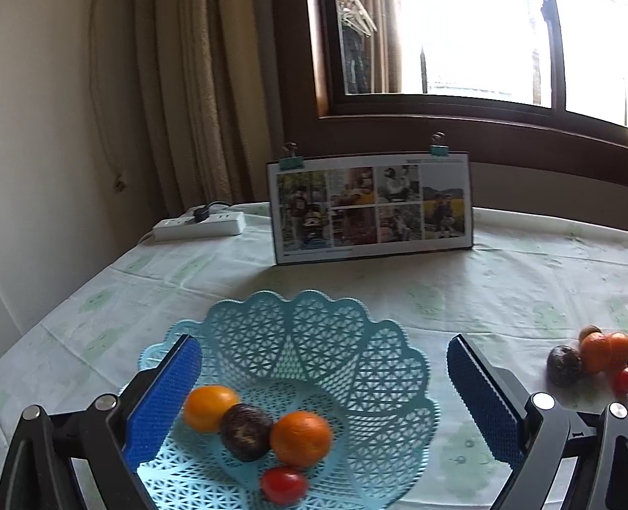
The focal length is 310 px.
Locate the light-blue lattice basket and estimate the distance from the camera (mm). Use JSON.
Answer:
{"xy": [325, 339], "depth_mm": 261}

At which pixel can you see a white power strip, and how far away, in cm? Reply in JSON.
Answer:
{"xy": [200, 225], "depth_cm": 54.4}

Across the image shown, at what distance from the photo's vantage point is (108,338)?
1.013 feet

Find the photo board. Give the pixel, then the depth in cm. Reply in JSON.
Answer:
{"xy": [369, 206], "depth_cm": 41.7}

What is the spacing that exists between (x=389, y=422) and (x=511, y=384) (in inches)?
5.42

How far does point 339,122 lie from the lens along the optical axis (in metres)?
0.796

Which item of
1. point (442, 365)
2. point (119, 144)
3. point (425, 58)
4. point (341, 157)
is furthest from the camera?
point (425, 58)

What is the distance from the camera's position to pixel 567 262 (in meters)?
0.348

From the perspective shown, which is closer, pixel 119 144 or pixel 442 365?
pixel 442 365

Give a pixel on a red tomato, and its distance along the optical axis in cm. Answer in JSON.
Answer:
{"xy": [283, 484], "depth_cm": 14.6}

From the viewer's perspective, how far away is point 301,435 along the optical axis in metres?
0.169

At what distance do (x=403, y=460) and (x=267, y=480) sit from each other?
0.082 m

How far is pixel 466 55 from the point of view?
72.8 centimetres

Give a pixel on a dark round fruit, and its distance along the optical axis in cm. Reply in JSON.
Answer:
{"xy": [246, 431], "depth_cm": 17.9}

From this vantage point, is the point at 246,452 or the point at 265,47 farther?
the point at 265,47

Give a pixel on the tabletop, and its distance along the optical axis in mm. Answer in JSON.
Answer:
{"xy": [499, 285], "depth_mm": 335}

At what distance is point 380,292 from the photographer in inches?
13.97

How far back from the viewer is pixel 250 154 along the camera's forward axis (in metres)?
0.809

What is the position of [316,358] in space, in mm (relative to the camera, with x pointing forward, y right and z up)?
(258, 2, -91)

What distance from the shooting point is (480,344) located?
25.9cm

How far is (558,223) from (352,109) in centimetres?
67.4

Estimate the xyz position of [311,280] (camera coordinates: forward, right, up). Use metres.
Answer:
(0.394, -0.004, -0.033)

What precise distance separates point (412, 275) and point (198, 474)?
32.6 centimetres
